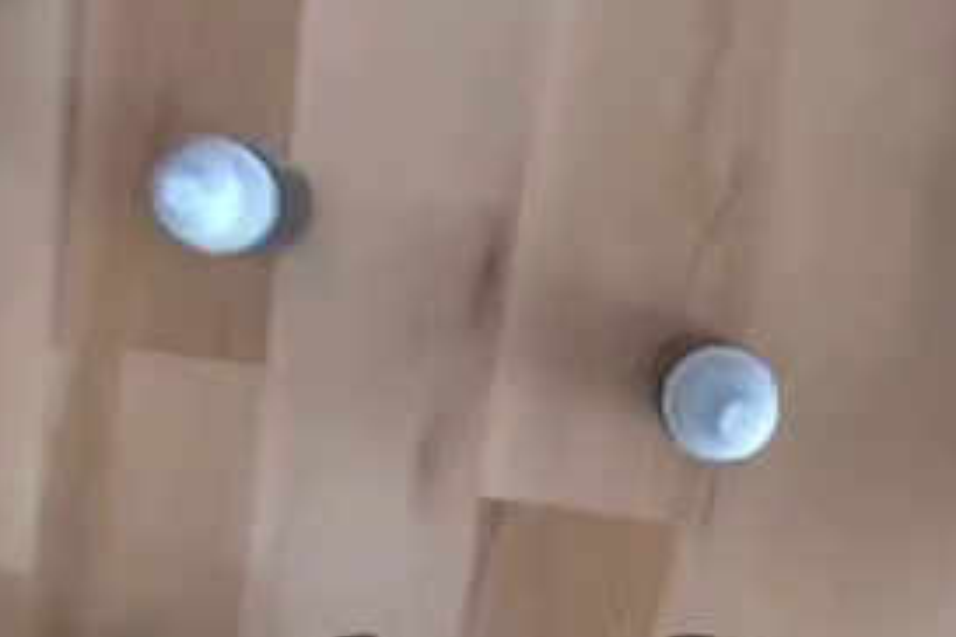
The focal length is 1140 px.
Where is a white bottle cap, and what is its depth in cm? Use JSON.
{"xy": [723, 390], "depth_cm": 17.2}
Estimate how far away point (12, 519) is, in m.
0.23
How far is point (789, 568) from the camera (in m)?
0.21
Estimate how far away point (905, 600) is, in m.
0.21
